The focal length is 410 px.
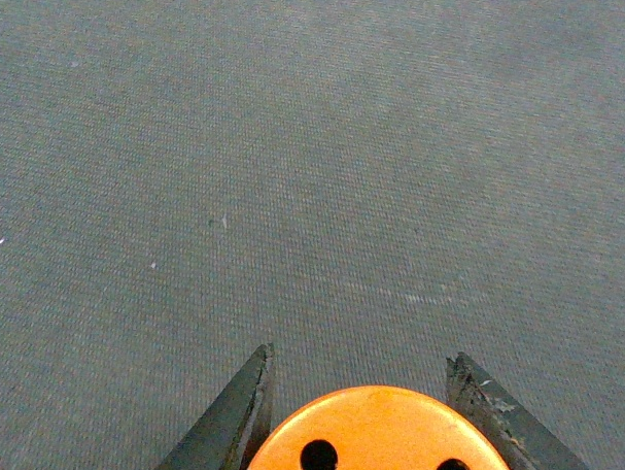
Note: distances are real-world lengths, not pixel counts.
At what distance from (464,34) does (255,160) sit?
156mm

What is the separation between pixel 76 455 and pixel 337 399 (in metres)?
0.117

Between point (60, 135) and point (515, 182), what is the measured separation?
0.733ft

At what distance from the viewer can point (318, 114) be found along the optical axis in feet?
0.705

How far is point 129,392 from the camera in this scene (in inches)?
5.84

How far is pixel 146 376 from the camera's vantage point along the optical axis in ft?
0.496

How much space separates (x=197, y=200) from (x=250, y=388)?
124 mm

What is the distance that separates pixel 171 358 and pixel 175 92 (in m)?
0.140

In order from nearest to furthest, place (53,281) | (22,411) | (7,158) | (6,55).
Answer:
(22,411), (53,281), (7,158), (6,55)

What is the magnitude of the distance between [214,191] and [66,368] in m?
0.092

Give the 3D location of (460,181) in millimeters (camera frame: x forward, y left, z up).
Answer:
(196, -71, 25)

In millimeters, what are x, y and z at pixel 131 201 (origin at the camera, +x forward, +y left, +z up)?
(187, 82, 15)

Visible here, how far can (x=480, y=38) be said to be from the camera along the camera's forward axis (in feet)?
0.818

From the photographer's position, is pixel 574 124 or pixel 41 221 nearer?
pixel 41 221

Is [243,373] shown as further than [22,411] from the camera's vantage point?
No

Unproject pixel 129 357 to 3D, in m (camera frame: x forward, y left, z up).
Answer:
(0.154, 0.069, -0.046)

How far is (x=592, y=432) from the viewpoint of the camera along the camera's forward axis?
144mm

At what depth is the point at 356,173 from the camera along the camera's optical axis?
19.7 cm

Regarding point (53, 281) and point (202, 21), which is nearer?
point (53, 281)

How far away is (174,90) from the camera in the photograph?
8.72 inches

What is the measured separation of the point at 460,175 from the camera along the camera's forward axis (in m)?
0.198

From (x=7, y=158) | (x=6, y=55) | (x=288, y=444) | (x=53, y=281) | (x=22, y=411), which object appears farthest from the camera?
(x=6, y=55)

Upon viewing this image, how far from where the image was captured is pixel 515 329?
0.162m
